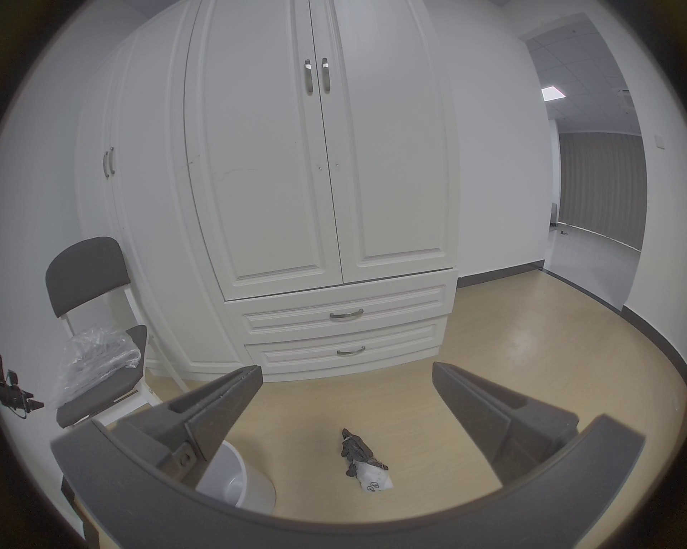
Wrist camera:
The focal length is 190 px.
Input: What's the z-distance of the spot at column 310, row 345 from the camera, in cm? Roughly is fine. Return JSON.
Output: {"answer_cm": 65}
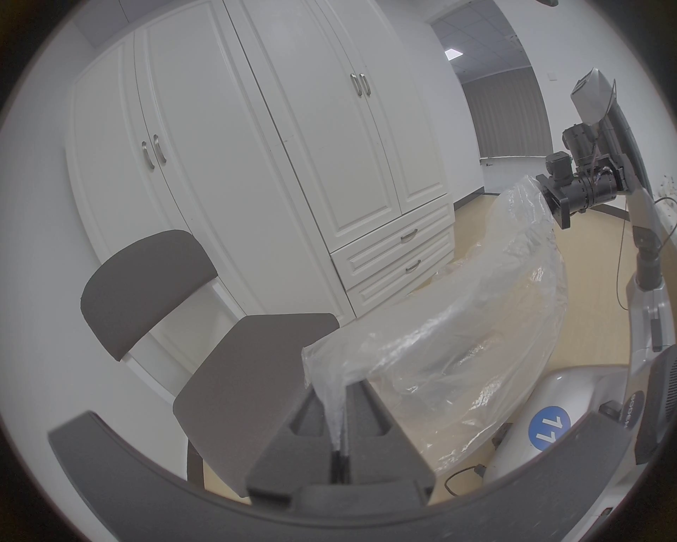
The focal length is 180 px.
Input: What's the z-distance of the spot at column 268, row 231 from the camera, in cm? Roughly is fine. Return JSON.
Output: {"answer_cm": 60}
